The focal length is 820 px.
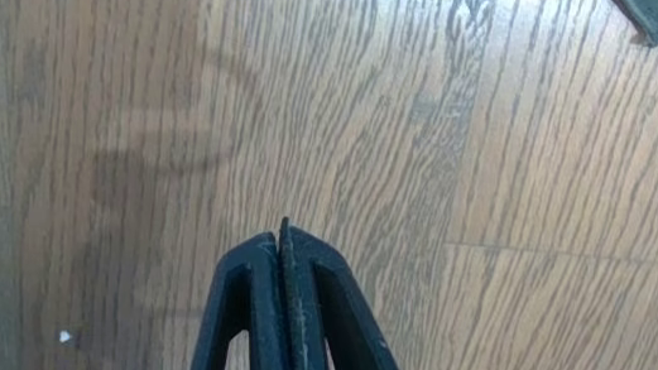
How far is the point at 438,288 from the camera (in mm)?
481

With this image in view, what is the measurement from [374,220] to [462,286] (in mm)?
67

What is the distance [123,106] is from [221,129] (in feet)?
0.180

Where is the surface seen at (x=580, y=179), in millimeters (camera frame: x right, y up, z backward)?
(133, 1, -468)

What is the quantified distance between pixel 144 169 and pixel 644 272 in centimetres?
29.1

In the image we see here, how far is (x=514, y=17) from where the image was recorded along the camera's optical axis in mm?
440

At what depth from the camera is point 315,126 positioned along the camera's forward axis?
1.471 ft

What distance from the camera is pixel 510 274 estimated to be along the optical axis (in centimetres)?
48.2

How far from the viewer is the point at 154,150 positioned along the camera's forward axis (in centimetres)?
44.6

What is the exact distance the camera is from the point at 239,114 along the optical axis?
1.456 ft

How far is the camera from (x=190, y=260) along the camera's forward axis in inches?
18.33

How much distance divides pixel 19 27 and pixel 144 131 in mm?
85

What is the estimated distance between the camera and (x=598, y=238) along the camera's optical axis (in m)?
0.479

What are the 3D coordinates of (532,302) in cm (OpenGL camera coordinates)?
(11.5, -6.9, -48.8)

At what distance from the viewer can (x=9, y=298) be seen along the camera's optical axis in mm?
465

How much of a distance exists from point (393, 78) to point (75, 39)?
16.9 cm

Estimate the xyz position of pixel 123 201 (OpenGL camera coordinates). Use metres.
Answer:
(-0.119, -0.009, -0.453)

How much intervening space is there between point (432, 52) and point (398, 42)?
1.9 cm
